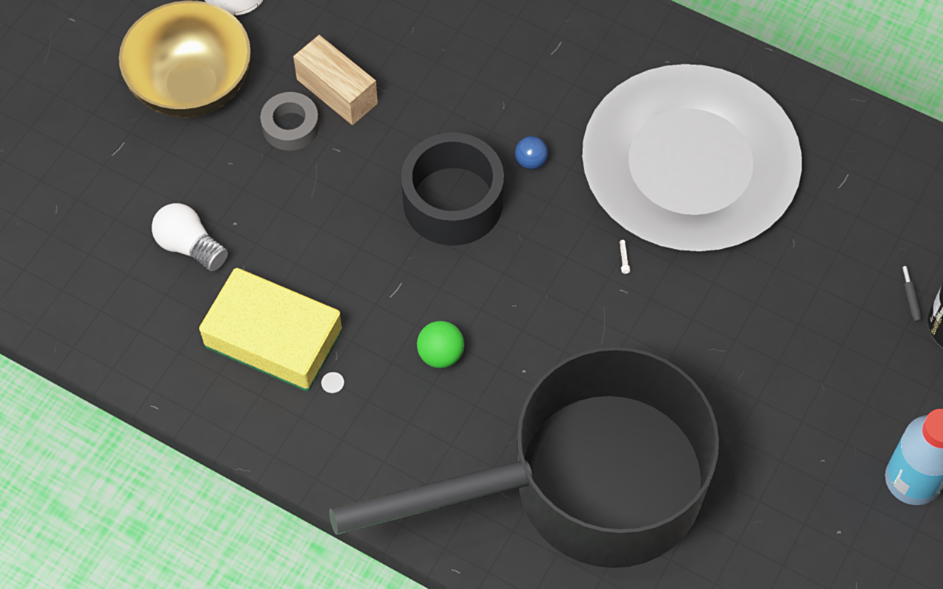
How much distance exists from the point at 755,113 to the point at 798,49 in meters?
0.833

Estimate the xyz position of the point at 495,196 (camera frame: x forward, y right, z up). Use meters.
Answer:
(1.729, 0.022, 0.091)

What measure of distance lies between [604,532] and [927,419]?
0.942 feet

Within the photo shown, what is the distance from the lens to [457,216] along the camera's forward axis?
172.0cm

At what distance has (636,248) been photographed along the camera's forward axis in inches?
69.23

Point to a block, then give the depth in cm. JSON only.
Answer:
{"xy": [335, 79], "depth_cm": 179.8}

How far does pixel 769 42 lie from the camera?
2616 mm

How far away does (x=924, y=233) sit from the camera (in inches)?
69.49

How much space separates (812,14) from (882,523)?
1.179m

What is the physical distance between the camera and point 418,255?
175.6cm

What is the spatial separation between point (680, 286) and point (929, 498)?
0.300m

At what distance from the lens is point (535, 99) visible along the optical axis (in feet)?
6.026

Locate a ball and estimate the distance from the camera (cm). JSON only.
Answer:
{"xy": [440, 344], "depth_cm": 166.7}

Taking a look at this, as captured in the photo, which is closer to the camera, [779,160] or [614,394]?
[614,394]

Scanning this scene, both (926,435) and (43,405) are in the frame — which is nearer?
(926,435)

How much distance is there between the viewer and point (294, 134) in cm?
179.6

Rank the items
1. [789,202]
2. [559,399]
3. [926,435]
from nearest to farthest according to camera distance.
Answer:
[926,435] → [559,399] → [789,202]

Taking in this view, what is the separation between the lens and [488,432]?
167.2 cm

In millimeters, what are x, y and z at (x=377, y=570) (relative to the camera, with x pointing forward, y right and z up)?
(2259, -114, -337)
